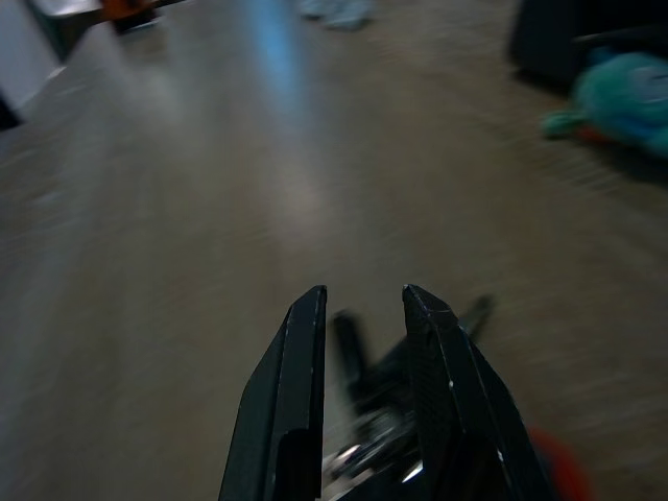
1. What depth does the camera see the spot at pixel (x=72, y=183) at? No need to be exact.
14 inches
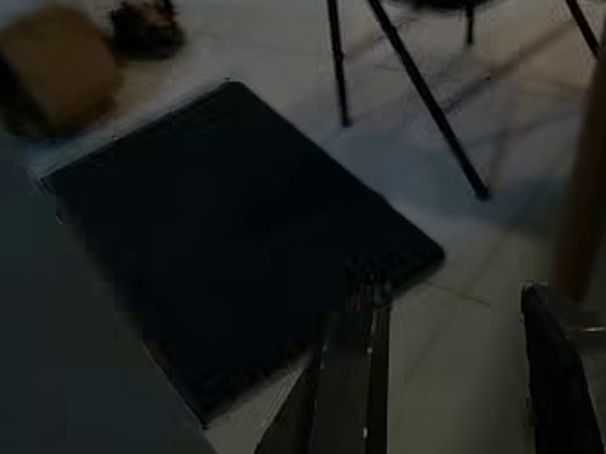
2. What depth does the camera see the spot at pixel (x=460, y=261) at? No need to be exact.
45 inches
